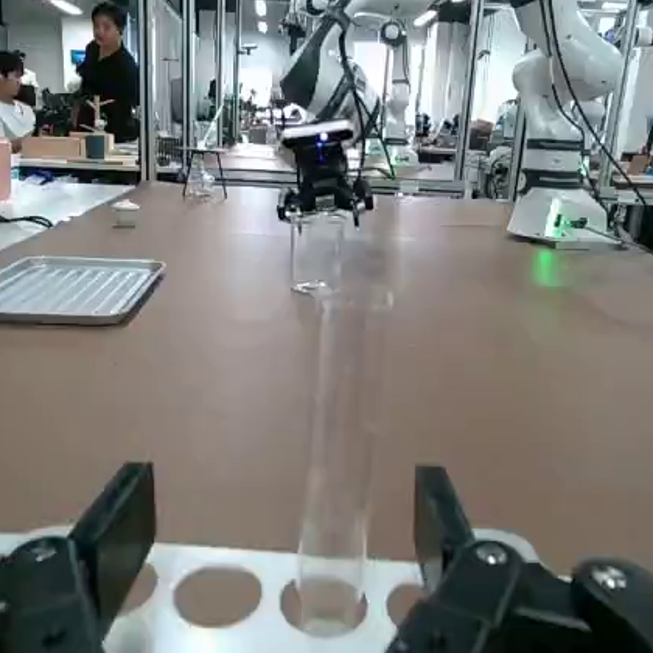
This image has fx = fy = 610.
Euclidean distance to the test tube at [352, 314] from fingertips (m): 0.05
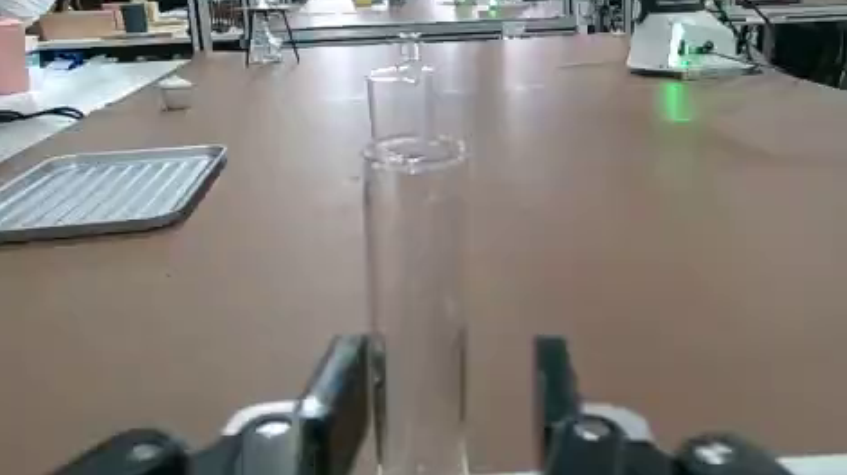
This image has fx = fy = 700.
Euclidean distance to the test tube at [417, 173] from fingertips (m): 0.05
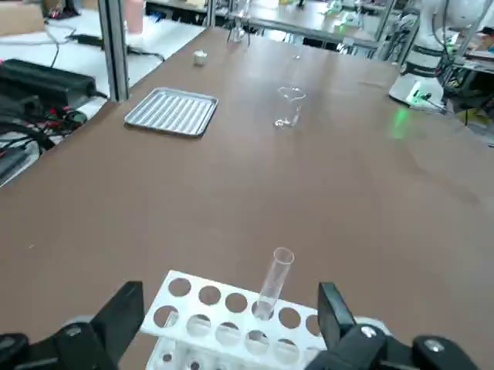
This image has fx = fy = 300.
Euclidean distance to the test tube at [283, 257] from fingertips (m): 0.12
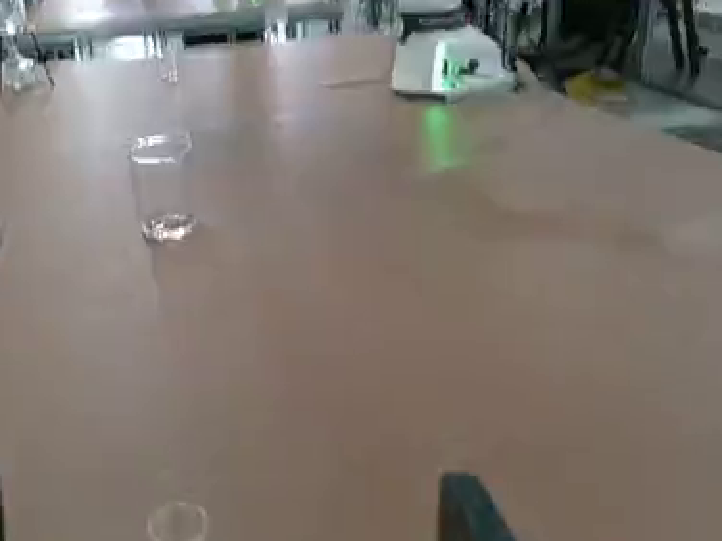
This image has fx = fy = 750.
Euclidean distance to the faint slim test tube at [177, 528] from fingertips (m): 0.10
